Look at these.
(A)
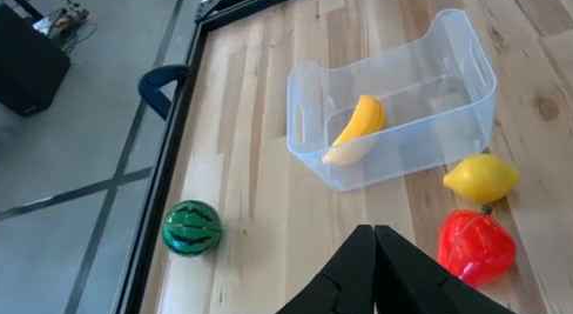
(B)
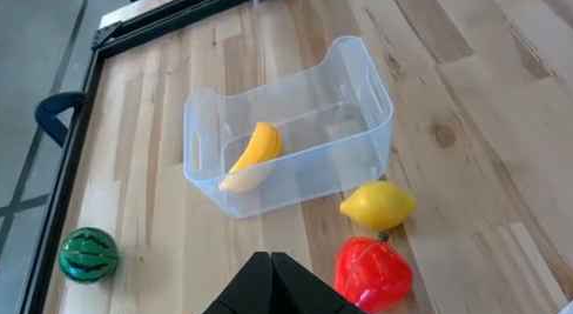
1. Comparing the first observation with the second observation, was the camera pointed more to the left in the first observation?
Yes
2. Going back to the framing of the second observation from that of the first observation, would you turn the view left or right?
Right
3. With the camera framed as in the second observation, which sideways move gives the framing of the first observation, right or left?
Left
